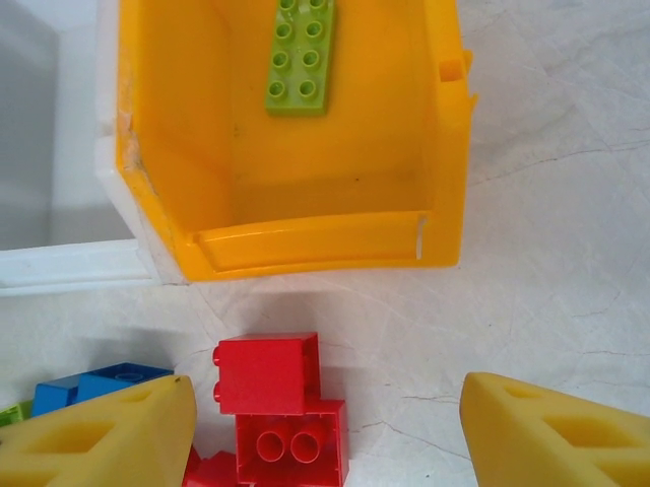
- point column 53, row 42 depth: 25 centimetres
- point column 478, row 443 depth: 8 centimetres
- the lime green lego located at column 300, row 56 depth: 21 centimetres
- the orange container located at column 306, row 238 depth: 16 centimetres
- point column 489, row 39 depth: 20 centimetres
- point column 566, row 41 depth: 19 centimetres
